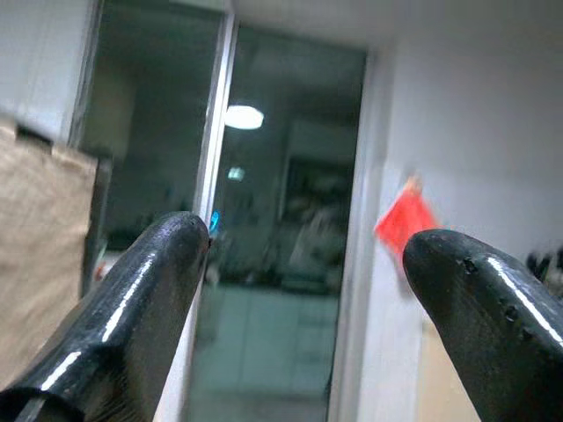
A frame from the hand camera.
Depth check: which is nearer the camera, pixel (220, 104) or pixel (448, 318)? Pixel (448, 318).
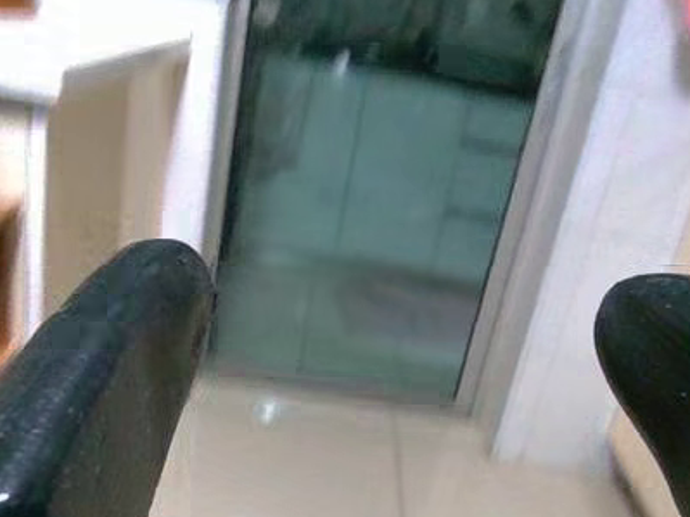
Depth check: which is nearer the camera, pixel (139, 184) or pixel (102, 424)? Pixel (102, 424).
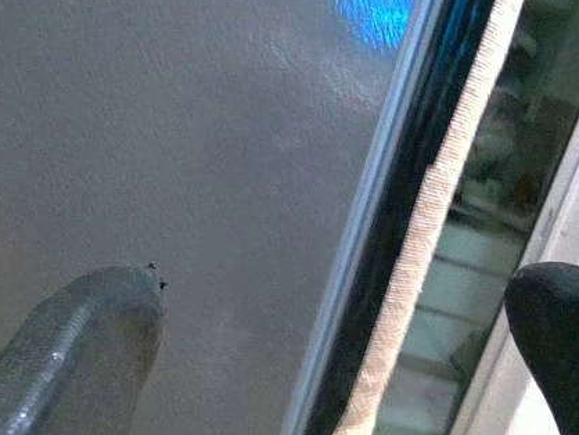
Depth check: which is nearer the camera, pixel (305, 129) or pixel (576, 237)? Pixel (305, 129).
